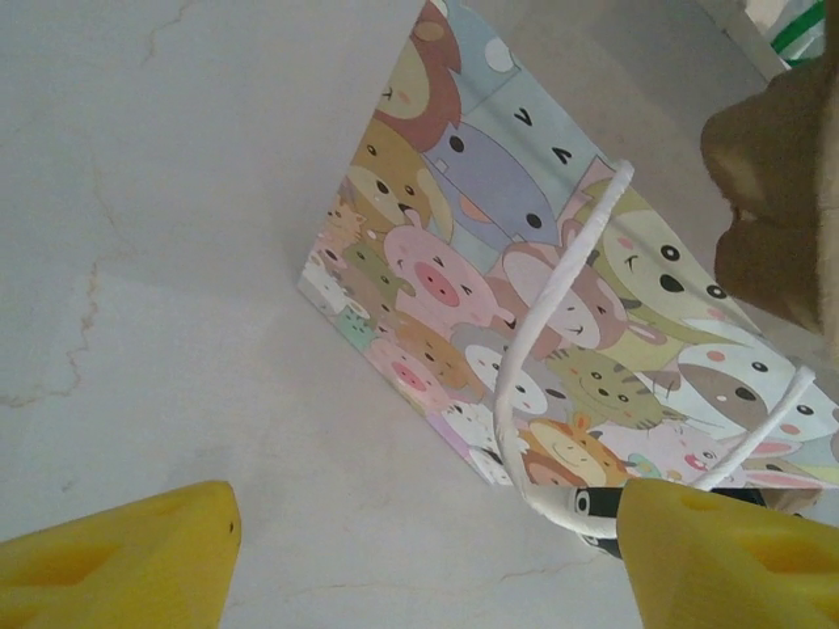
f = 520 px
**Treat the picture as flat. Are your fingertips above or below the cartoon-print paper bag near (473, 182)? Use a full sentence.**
The fingertips appear below the cartoon-print paper bag near (473, 182) in the picture.

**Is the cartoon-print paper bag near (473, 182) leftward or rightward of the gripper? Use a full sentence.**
The side of the gripper that the cartoon-print paper bag is on is the right.

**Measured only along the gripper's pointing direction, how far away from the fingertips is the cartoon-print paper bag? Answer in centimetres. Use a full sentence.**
In the gripper's forward direction, the gap from the tips to the cartoon-print paper bag measures 11.5 cm.

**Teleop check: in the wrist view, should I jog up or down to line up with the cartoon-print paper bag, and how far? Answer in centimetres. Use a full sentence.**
In the tool frame, the up-or-down offset from the tool line to the cartoon-print paper bag is 3.5 cm up.

